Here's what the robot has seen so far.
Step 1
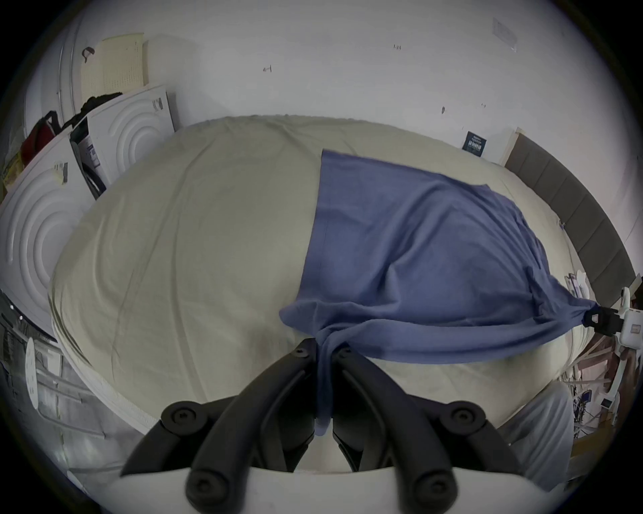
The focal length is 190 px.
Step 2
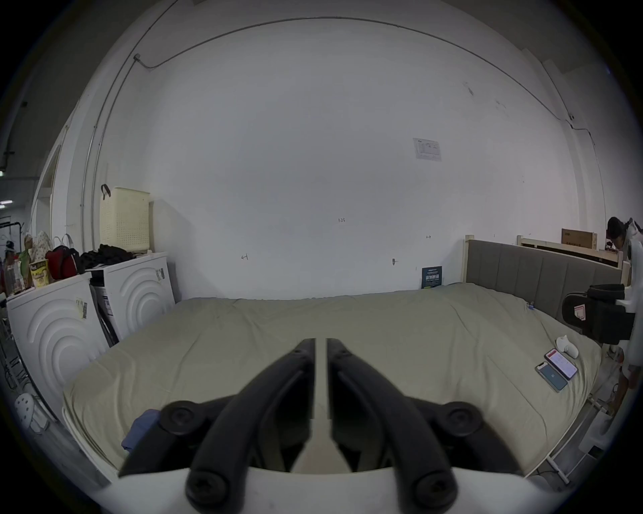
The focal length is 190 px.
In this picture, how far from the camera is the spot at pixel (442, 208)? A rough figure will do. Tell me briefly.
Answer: Maybe 116 centimeters.
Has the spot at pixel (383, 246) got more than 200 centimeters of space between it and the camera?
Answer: No
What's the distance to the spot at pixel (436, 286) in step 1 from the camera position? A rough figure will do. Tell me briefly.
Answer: Looks like 21 centimeters.
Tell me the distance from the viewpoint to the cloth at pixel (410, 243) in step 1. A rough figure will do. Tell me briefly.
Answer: Depth: 25 centimeters.
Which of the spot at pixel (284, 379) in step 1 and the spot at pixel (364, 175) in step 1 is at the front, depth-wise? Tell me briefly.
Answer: It looks like the spot at pixel (284, 379) in step 1 is nearer.
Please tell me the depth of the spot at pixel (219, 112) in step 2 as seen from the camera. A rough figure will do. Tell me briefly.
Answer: It's roughly 103 centimeters from the lens.
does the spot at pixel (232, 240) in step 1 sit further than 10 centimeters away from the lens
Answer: Yes
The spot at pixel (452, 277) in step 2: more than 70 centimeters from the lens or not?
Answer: Yes
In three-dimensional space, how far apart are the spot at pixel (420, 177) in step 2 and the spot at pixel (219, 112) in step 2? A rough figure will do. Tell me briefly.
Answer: Approximately 155 centimeters.
